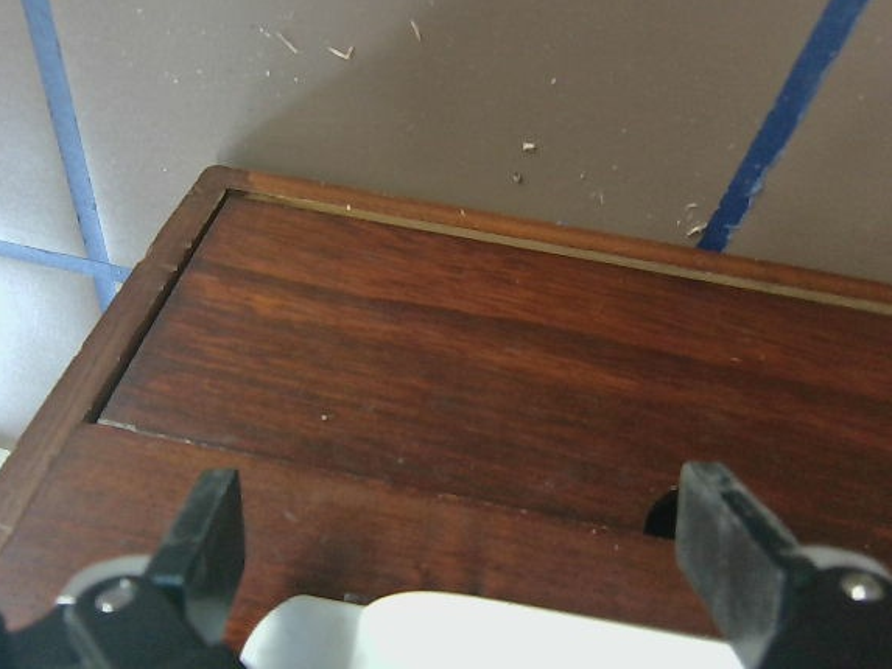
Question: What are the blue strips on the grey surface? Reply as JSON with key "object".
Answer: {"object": "tape"}

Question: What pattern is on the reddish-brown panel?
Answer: It has streaky wood grain with darker bands.

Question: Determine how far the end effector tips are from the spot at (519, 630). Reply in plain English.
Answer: The separation between the fingertips and the spot at (519, 630) measures 3.8 cm.

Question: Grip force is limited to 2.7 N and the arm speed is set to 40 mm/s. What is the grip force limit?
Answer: 2.7 N

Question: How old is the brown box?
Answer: I can't tell its age from the photo.

